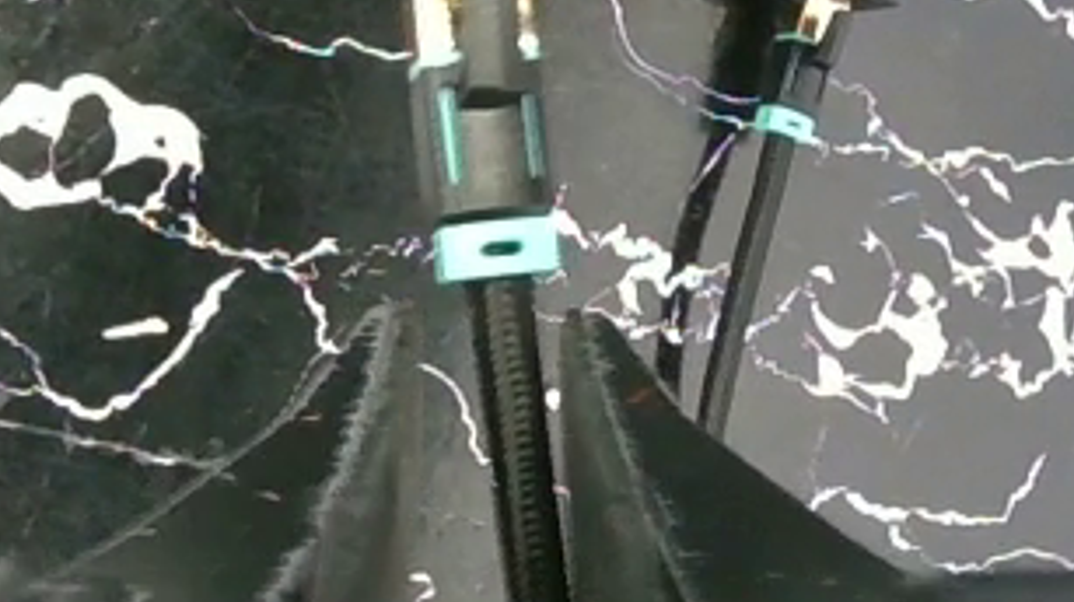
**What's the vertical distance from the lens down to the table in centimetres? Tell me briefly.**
It's 25.6 cm up.

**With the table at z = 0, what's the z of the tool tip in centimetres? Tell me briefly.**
The tips are 12.2 cm up.

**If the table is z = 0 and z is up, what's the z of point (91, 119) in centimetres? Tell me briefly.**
It's 0.0 cm up.

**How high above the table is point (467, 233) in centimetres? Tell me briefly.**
It's 13.7 cm up.

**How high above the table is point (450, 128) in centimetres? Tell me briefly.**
Its height is 13.5 cm.

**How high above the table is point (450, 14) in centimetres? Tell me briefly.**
It's 13.4 cm up.

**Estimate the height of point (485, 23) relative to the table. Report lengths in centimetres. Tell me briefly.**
Its height is 13.7 cm.

